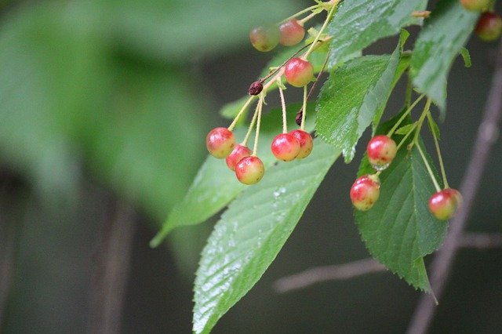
The straight-line distance between the red and green cherry at (445, 203) and the cherry leaf underside at (401, 217) is 0.04m.
The distance of the cherry stem at (438, 152) from the cherry at (365, 192) is about 0.03m.
The estimated depth of the cherry at (365, 192) from the camera is 0.32m.
The distance between the lens and the cluster of cherries at (285, 139) is 0.32m.
